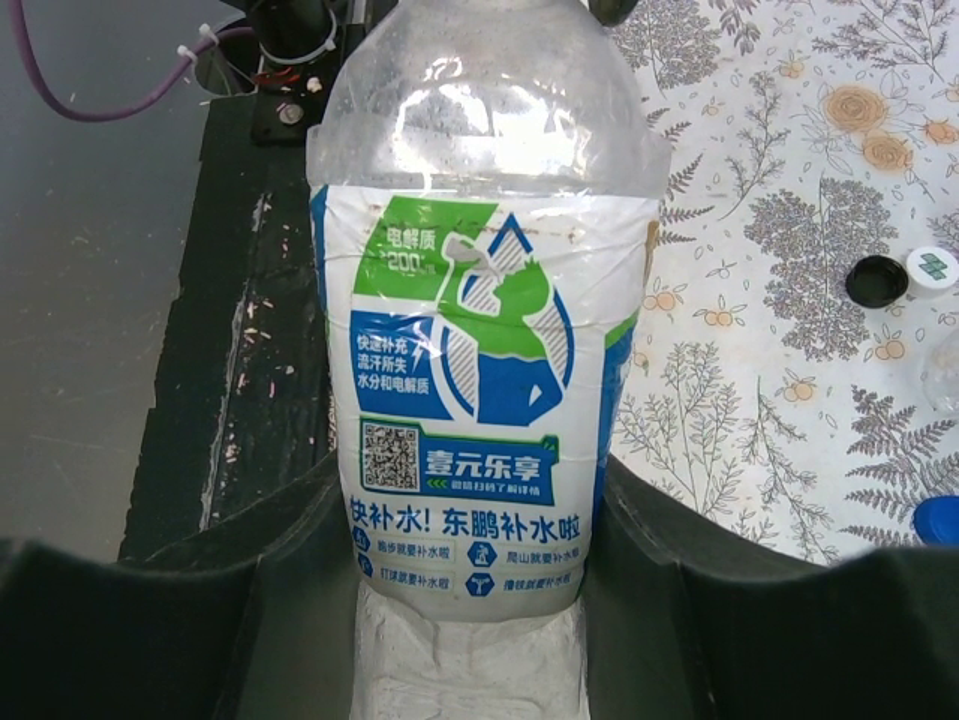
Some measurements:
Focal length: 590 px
- Quick one: is the bottle cap at (877, 281) under 46 millimetres wide? Yes or no?
= Yes
- From this vantage point, how far off is the bottle cap at (877, 281)? [mm] A rough figure will do. Leave out the unit.
= 348
